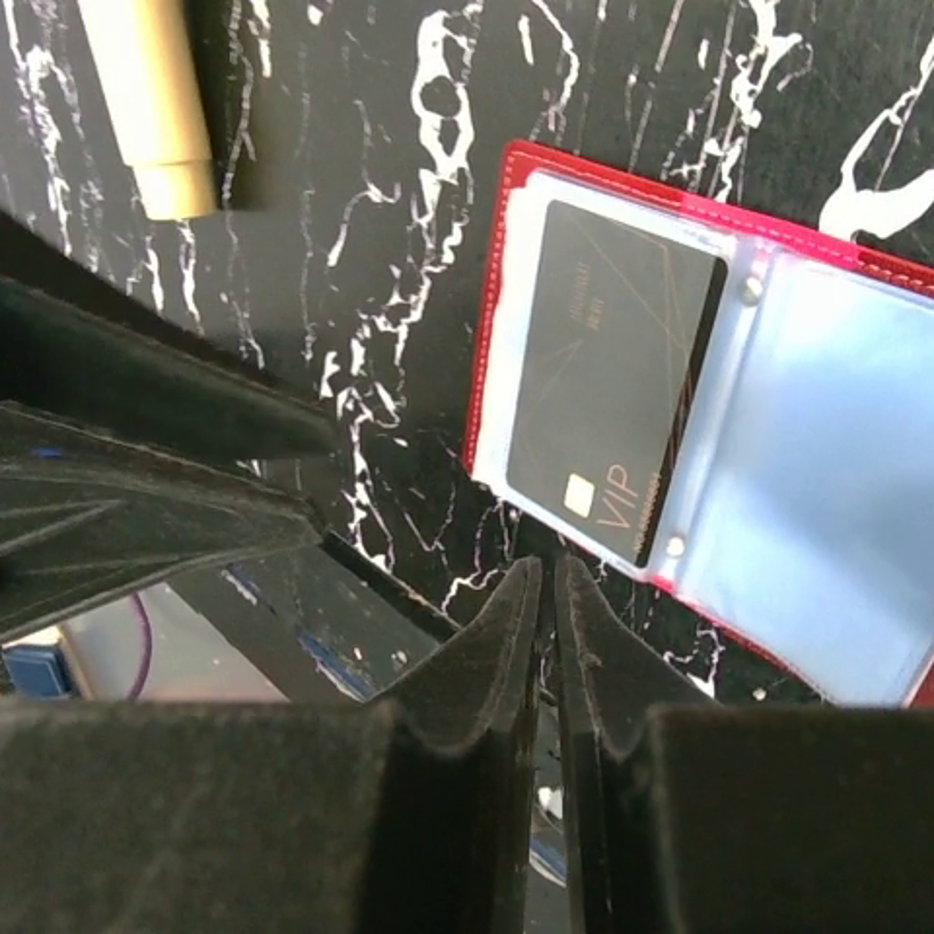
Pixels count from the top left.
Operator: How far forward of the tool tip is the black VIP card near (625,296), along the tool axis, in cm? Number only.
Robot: 7.1
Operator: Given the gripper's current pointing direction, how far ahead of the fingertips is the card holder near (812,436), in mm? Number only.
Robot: 33
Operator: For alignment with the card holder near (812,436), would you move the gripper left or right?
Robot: right
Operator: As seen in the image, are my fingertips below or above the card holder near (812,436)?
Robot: below
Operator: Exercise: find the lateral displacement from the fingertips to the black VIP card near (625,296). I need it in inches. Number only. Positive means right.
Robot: 0.7
